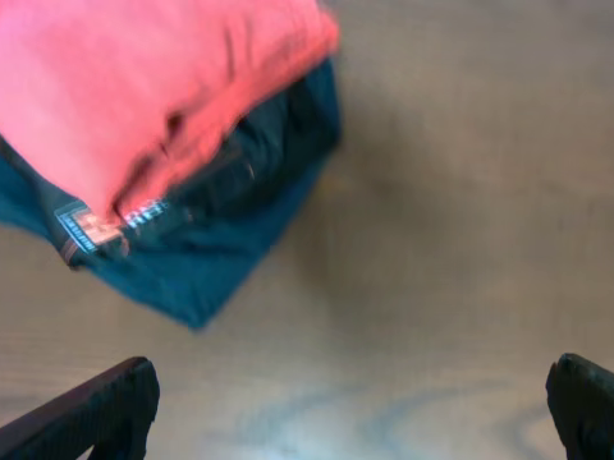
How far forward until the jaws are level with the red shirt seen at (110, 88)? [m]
0.186 m

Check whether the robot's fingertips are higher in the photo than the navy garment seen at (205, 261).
No

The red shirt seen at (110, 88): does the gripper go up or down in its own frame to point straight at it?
Up

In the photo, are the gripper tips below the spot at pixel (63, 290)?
Yes

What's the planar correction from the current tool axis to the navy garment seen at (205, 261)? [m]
Left 0.115 m, then down 0.090 m

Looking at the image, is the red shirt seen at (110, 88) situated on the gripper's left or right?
Left

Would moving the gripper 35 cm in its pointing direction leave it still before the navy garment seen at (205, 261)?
No

